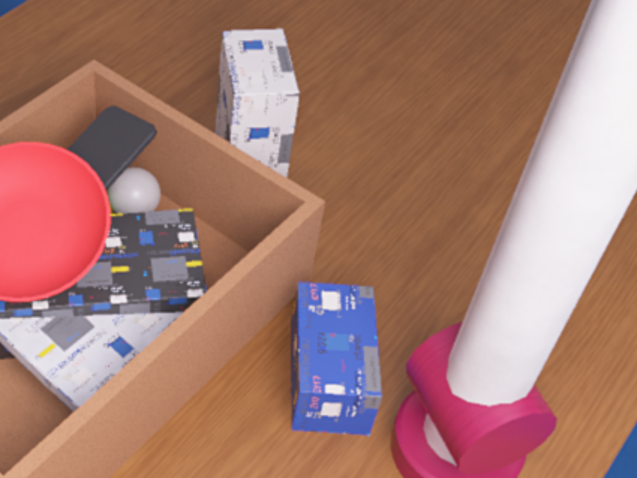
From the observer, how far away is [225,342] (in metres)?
0.929

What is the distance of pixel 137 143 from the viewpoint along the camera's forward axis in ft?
3.141

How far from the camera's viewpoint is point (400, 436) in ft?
2.942

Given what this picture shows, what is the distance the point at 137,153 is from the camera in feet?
3.130

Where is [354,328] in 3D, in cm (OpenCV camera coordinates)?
(3.2, 8.1, 92.6)

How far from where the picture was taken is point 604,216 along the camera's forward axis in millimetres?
650

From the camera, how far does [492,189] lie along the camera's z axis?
116.1cm

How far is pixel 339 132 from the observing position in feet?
3.912

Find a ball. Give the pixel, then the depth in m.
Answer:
(134, 192), 0.997 m

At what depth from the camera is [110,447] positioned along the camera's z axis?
32.77 inches
